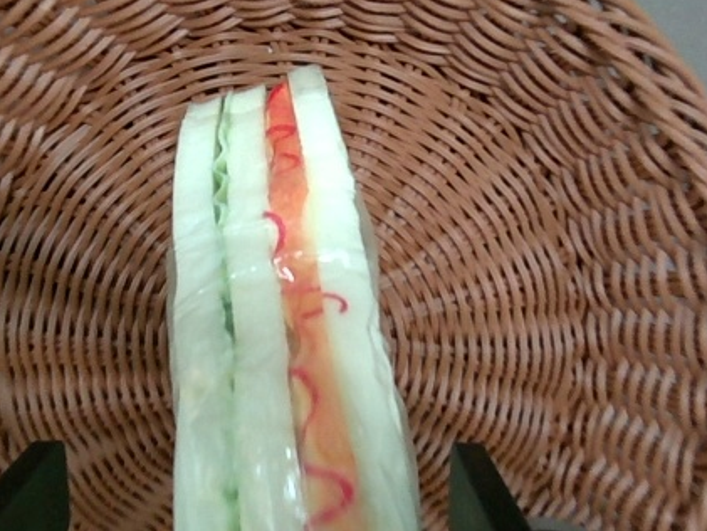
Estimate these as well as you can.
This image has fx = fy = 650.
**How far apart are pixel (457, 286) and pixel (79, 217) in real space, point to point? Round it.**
13 cm

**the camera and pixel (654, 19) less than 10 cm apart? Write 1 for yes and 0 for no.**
0

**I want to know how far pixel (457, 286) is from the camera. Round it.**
24 cm

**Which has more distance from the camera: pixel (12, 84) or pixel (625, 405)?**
pixel (625, 405)

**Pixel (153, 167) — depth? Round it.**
22 cm

